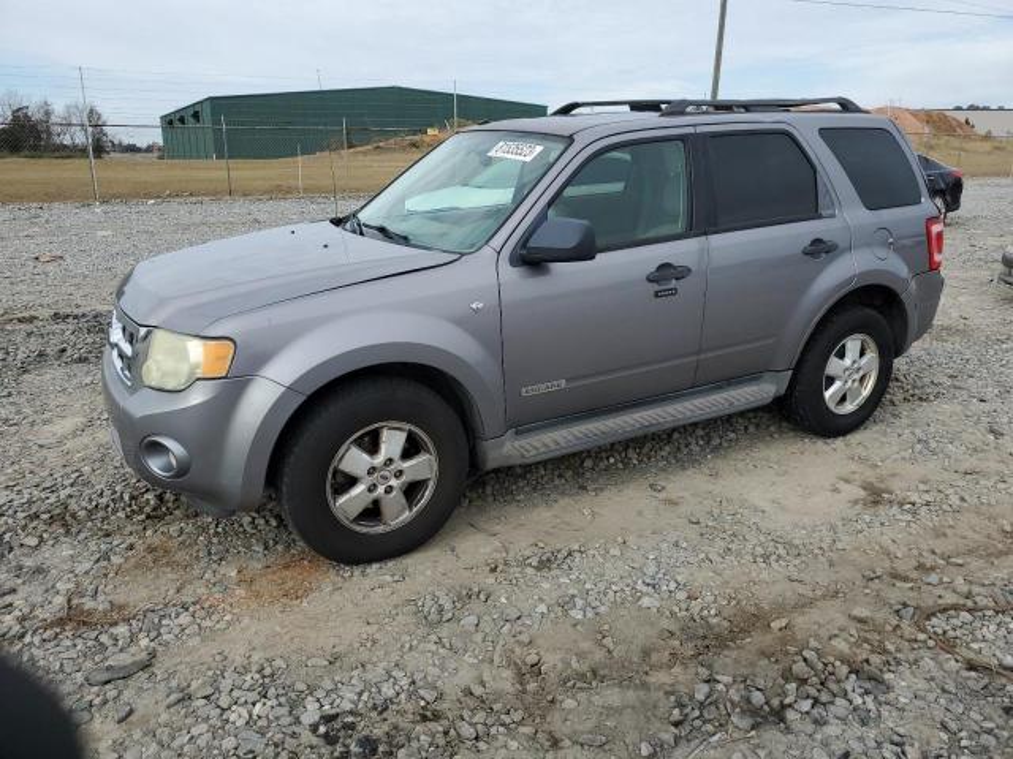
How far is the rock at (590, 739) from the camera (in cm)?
262.5
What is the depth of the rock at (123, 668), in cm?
290.8
